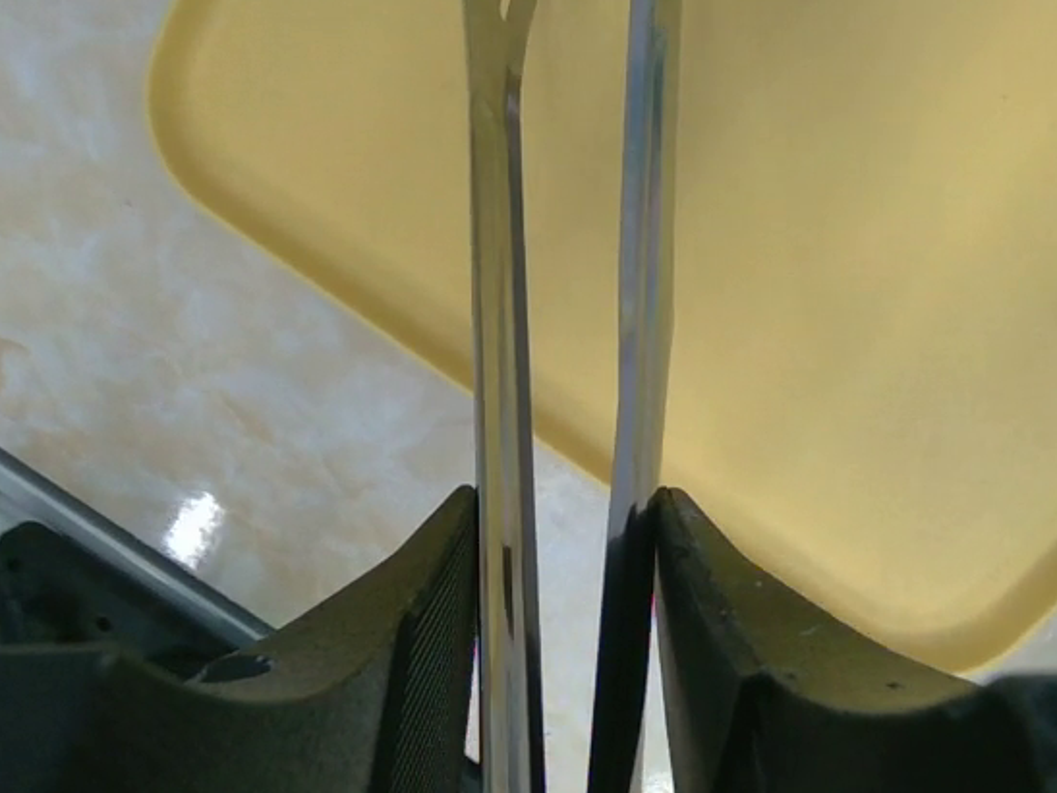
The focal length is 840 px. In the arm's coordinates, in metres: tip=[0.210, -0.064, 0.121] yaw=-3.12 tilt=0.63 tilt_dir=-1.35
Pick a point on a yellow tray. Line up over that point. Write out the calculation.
Yellow tray: at (1028, 130)
Going straight down, the gripper lands at: (619, 375)
Error right in the picture ~ 0.106 m
Error up in the picture ~ 0.070 m
Picture right, in the arm's axes = (cos(yaw), sin(yaw)) = (cos(-3.12), sin(-3.12)) = (-1.000, -0.022)
Picture up, in the arm's axes = (-sin(yaw), cos(yaw)) = (0.022, -1.000)
Move = error right * picture right + error up * picture up = 0.106 * (-1.000, -0.022) + 0.070 * (0.022, -1.000) = (-0.104, -0.072) m
New position = tip + move = (0.210, -0.064) + (-0.104, -0.072) = (0.106, -0.136) m
Length of the move = sqrt((-0.104)**2 + (-0.072)**2) = 0.126 m
Already lined up (within 0.02 m)? 0.126 >= 0.02, so no
